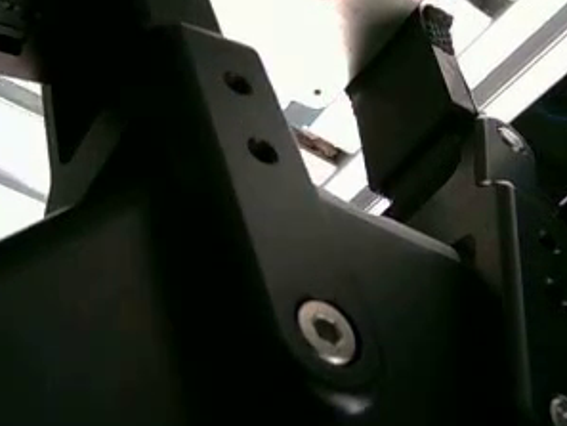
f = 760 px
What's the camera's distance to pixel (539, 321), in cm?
9.1
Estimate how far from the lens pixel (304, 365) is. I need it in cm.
6.5
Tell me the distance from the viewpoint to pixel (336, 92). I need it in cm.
16.2
